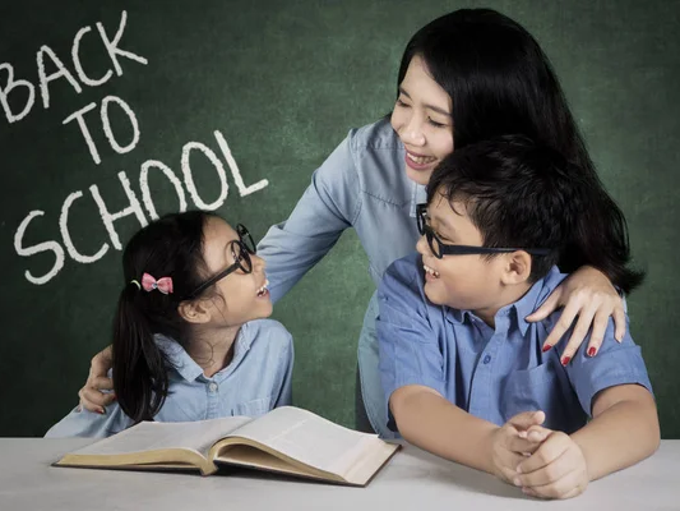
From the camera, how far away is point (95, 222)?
9.97 feet

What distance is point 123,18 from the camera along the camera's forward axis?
304 cm

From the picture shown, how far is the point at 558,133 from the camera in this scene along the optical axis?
1537 millimetres

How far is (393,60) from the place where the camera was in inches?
117

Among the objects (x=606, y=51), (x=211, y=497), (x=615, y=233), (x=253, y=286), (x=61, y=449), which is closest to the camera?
(x=211, y=497)

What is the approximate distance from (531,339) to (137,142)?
1944 millimetres

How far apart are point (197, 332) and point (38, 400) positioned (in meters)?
1.48

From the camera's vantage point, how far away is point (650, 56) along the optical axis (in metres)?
2.96

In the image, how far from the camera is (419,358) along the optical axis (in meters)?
1.37

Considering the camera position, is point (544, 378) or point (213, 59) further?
point (213, 59)

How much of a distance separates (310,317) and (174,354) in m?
1.27

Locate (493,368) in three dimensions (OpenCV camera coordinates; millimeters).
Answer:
(219, 161, 1402)

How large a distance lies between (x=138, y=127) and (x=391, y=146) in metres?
1.47

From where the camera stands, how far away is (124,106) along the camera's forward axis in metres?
3.05

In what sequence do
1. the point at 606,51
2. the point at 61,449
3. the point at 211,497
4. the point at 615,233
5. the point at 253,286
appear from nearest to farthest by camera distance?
the point at 211,497, the point at 61,449, the point at 615,233, the point at 253,286, the point at 606,51

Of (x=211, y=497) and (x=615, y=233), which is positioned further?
(x=615, y=233)

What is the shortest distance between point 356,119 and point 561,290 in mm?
1696

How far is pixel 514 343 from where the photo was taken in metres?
1.40

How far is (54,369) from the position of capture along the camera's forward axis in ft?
10.2

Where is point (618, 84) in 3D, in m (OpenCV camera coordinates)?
(0.84, -0.52, 2.98)

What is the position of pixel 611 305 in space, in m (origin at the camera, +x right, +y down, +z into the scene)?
(0.36, 0.07, 1.31)

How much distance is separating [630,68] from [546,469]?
2247 mm

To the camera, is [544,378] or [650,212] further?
[650,212]
